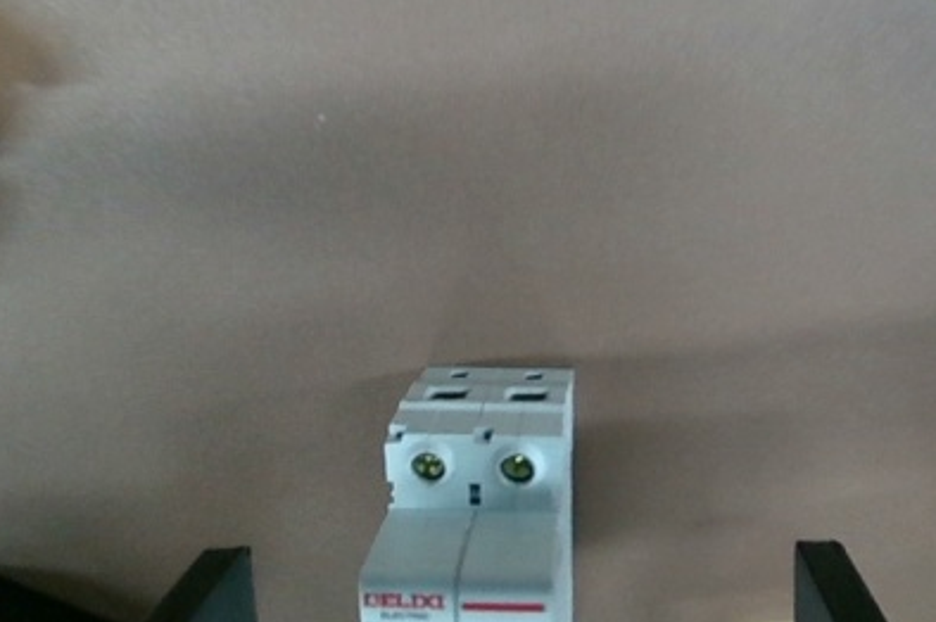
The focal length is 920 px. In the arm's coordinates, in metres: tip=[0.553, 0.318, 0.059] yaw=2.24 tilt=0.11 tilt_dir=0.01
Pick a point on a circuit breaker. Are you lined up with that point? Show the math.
Circuit breaker: pixel (466, 606)
Where the gripper would land: (529, 539)
Offset right in the image ≈ -0.010 m
Offset up in the image ≈ -0.008 m
Image right, in the arm's axes = (cos(yaw), sin(yaw)) = (cos(2.24), sin(2.24)) = (-0.620, 0.784)
Image up, in the arm's axes = (-sin(yaw), cos(yaw)) = (-0.784, -0.620)
Move = offset right × image right + offset up × image up = -0.010 × (-0.620, 0.784) + (-0.008) × (-0.784, -0.620) = (0.012, -0.003) m
Goal = tip + move = (0.553, 0.318) + (0.012, -0.003) = (0.565, 0.315) m
Length of the move = √(0.012² + (-0.003)²) = 0.012 m
Lined up (within 0.02 m)? 0.012 < 0.02, so yes
